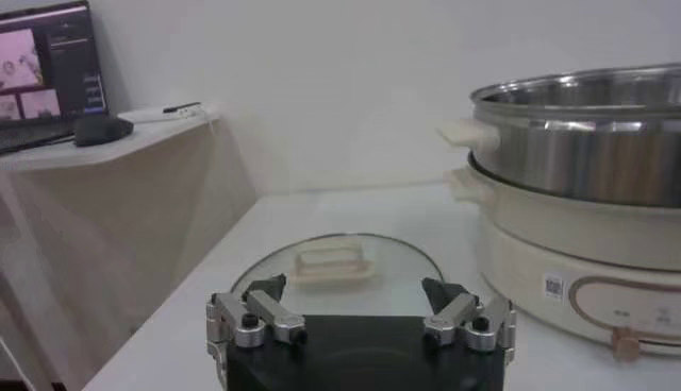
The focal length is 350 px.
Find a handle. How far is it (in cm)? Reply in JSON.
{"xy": [466, 133], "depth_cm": 33.5}
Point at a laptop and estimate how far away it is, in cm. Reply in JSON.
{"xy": [50, 72], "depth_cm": 78.8}
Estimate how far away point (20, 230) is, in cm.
100.7
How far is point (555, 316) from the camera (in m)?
0.330
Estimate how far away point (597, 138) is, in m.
0.254
